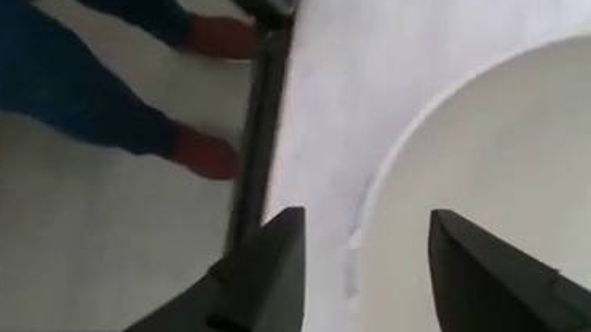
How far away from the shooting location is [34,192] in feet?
3.94

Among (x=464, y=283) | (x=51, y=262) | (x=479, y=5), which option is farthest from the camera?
(x=51, y=262)

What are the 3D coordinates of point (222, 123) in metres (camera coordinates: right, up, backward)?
(-0.148, 0.088, -1.057)

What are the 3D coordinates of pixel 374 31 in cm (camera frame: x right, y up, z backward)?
(4.6, 7.8, -29.1)

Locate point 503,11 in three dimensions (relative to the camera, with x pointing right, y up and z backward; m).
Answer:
(0.113, 0.084, -0.270)

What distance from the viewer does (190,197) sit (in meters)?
1.07

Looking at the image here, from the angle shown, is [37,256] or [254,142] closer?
[254,142]

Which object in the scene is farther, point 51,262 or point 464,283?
point 51,262

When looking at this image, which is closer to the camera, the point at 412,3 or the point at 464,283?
the point at 464,283

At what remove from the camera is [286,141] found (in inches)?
11.80

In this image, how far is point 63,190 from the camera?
1175 millimetres

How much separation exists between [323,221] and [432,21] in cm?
12.7

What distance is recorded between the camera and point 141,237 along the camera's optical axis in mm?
1096

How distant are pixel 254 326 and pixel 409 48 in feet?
0.81

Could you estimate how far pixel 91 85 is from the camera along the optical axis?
67.7 centimetres

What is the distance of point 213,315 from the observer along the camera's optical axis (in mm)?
63

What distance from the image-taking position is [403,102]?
28.2cm

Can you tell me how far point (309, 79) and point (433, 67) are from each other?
72 millimetres

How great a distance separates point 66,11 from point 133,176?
45.1 cm

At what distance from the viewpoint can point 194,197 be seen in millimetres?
1064

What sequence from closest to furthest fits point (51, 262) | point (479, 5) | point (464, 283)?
point (464, 283) < point (479, 5) < point (51, 262)

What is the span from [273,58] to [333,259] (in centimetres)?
12.2

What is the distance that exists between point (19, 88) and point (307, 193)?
1.460ft
